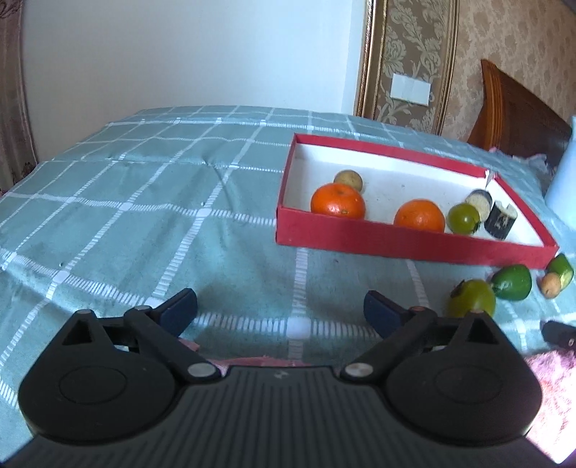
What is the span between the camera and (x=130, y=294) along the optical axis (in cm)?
15.2

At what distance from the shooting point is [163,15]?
59.2 cm

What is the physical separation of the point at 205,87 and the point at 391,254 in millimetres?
818

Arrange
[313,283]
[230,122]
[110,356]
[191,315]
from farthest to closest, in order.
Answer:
[230,122] > [313,283] > [191,315] > [110,356]

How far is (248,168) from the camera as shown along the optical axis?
0.319 m

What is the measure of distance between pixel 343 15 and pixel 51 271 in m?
0.982

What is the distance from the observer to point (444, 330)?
80 mm

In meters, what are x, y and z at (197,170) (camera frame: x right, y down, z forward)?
(-0.098, -0.069, 0.304)

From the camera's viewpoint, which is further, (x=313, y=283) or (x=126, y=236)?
(x=126, y=236)

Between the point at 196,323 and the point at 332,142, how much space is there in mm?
276

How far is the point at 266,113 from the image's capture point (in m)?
0.564

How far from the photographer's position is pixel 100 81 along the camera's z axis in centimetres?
67.1

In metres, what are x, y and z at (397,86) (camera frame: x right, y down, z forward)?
(0.396, -0.477, 0.756)

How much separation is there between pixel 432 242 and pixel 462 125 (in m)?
1.123

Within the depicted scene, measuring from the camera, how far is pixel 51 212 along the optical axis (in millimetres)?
218

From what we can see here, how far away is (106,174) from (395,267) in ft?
1.130

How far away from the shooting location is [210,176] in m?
0.291

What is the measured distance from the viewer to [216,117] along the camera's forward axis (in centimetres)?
49.3

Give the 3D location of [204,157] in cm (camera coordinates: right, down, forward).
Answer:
(-9.9, -9.2, 33.4)

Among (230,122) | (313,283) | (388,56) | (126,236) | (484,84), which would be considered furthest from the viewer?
(484,84)

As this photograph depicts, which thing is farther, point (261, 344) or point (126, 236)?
point (126, 236)

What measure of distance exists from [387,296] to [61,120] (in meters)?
1.146

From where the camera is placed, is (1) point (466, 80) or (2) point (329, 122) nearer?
(2) point (329, 122)
